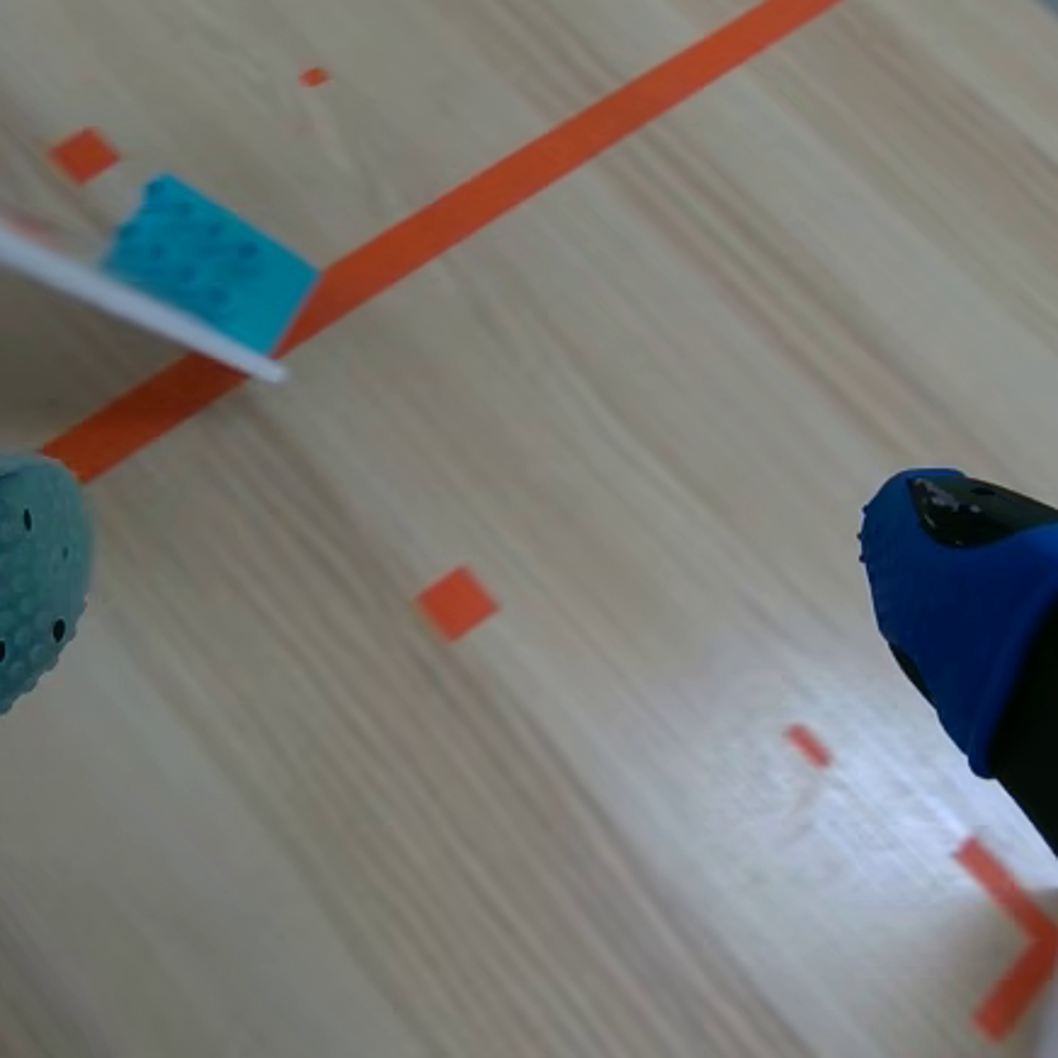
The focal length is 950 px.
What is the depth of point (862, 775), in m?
0.31
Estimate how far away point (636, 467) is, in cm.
33.3
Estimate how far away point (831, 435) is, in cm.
34.9
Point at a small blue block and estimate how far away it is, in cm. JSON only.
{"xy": [185, 246], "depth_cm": 28.2}
